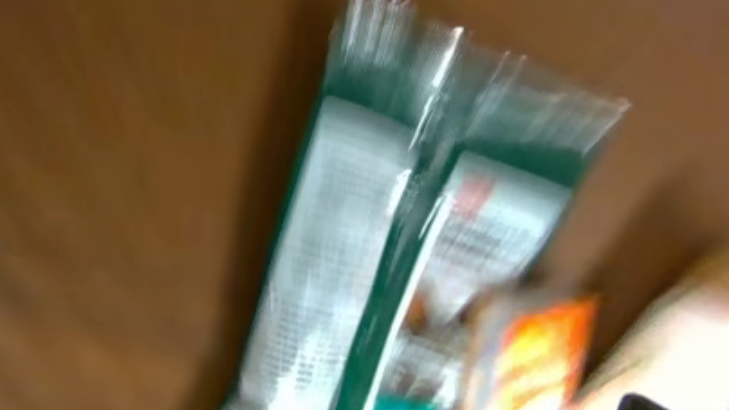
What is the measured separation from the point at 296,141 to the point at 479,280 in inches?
4.41

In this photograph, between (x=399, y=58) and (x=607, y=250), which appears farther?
(x=607, y=250)

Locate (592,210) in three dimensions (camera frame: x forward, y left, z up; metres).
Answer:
(0.325, -0.117, -0.003)

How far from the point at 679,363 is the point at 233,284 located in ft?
0.712

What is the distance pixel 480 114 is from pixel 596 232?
97 mm

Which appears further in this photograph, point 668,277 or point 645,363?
point 668,277

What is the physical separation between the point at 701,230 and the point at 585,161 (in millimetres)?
87

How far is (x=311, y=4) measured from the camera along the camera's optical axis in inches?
10.76

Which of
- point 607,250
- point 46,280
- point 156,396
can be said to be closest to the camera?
point 46,280

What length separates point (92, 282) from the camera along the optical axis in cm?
26.1

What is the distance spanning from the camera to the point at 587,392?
0.310m

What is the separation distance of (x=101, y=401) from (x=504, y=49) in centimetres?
26.2

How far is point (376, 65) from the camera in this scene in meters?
0.272

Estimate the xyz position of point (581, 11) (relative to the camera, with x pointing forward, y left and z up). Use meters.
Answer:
(0.309, -0.105, 0.094)

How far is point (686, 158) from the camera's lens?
0.335 metres

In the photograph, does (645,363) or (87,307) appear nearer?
(87,307)

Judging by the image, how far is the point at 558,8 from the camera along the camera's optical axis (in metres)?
0.305

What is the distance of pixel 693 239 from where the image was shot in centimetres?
34.3

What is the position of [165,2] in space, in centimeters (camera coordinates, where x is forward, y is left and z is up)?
(25.6, 8.9, 9.0)

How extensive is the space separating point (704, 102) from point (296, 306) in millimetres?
239

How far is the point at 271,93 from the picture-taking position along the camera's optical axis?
273 millimetres

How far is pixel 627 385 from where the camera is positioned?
0.991 feet

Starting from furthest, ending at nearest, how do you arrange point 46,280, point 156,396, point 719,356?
point 719,356 → point 156,396 → point 46,280
